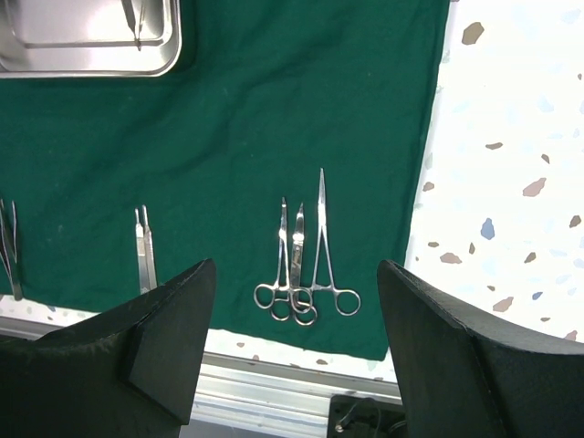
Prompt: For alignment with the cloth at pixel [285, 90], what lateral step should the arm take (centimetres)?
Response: For the cloth at pixel [285, 90]: 1.2 cm left.

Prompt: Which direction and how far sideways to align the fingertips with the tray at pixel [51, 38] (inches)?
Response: I'd say 9.7 in left.

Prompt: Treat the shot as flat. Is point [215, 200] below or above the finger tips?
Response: In the shot, point [215, 200] is above the finger tips.

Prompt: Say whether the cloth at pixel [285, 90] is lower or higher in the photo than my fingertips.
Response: The cloth at pixel [285, 90] is higher in the photo.

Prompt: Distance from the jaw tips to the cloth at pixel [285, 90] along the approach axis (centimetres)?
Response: Roughly 22.5 cm ahead of the tips.

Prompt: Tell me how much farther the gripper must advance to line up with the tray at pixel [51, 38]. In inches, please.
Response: I'd say 11.4 in.

